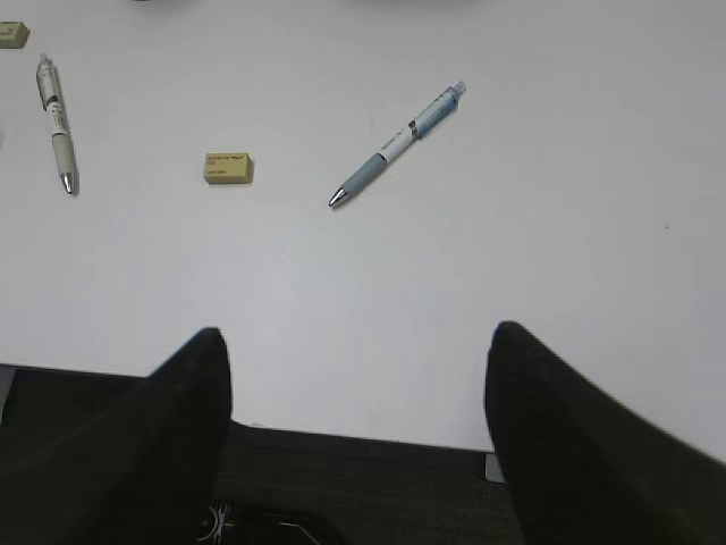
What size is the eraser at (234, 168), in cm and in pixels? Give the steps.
Real size ≈ 3.4 cm
Edge pixels: (205, 168), (252, 168)
Size in pixels = 252 - 205 = 47 px
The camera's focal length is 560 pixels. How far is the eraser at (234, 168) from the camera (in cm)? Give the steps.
Distance from the camera = focal length × real size / size in pixels = 560 × 3.4 / 47 = 40.5 cm
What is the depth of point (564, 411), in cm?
8.4
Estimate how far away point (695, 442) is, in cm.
32.6
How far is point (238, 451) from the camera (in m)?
1.073
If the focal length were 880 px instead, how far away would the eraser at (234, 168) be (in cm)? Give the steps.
Distance from the camera = focal length × real size / size in pixels = 880 × 3.4 / 47 = 63.7 cm
